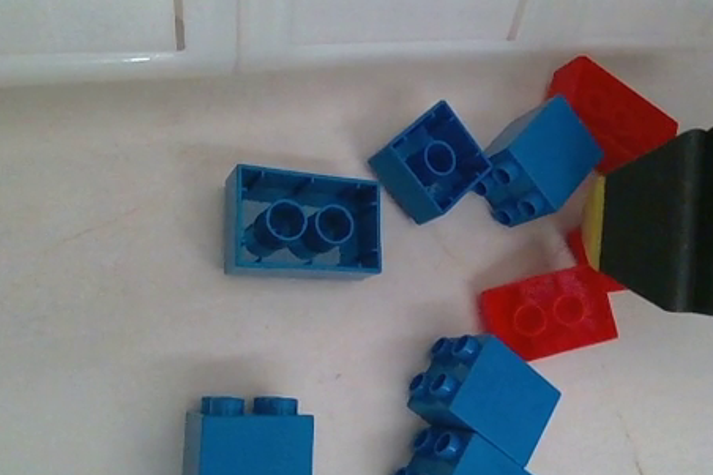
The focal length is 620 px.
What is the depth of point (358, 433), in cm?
22.2
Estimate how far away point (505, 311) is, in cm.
24.4
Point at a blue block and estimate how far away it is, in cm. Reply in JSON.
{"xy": [248, 461], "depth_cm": 17.2}
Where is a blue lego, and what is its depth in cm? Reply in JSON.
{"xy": [431, 164], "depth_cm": 23.5}
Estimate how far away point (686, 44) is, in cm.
29.3
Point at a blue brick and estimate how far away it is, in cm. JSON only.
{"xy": [477, 387], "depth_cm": 21.2}
